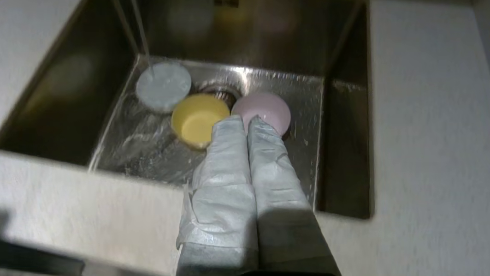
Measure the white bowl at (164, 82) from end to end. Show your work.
True span ≈ 11.6 cm
Edges: (143, 104), (182, 65)
Apparent span = √((182 - 143)² + (104 - 65)²) = 55 px
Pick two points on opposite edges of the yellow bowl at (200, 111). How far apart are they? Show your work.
True span ≈ 10.8 cm
Edges: (181, 140), (213, 94)
Apparent span = √((213 - 181)² + (140 - 94)²) = 56 px
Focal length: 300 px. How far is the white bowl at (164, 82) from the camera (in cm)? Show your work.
Distance = focal length × true span / apparent span = 300 × 11.6 / 55 = 63.3 cm
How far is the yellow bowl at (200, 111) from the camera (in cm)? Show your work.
Distance = focal length × true span / apparent span = 300 × 10.8 / 56 = 57.9 cm
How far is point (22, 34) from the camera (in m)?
0.451
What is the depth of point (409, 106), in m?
0.368
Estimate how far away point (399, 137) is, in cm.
34.7
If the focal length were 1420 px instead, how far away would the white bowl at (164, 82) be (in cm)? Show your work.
Distance = focal length × true span / apparent span = 1420 × 11.6 / 55 = 299.5 cm
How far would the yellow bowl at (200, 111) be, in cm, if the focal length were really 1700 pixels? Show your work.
Distance = focal length × true span / apparent span = 1700 × 10.8 / 56 = 327.9 cm
